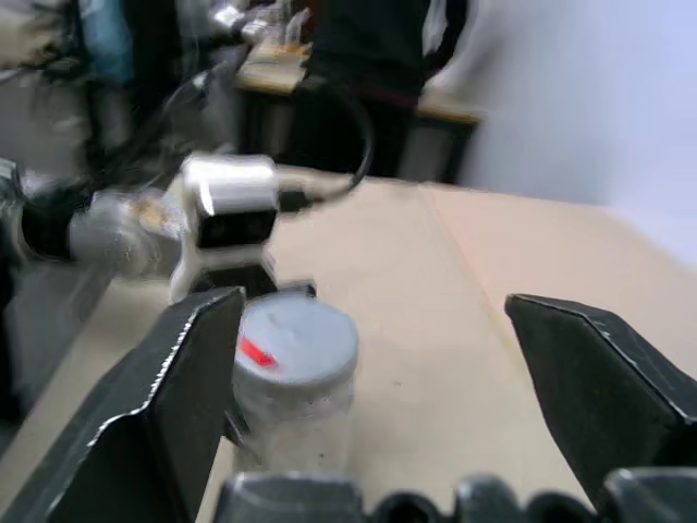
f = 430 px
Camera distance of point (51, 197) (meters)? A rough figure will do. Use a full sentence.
Point (51, 197) appears at a camera distance of 0.31 metres.

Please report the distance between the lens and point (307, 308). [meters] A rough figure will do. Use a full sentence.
The estimated depth of point (307, 308) from the camera is 0.17 metres.

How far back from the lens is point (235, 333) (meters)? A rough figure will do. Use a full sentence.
In this image, the depth of point (235, 333) is roughly 0.09 metres.

